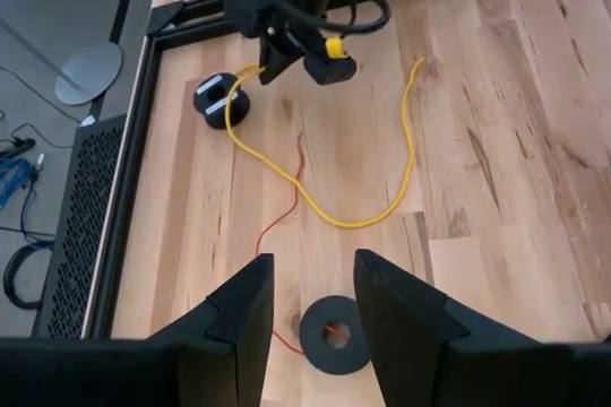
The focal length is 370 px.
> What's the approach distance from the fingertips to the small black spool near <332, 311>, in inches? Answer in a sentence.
Along the tool axis, the small black spool near <332, 311> sits beyond the tool tip by 7.1 in.
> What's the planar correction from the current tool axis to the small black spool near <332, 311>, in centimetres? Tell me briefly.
It's 3.3 cm right and 14.6 cm down.
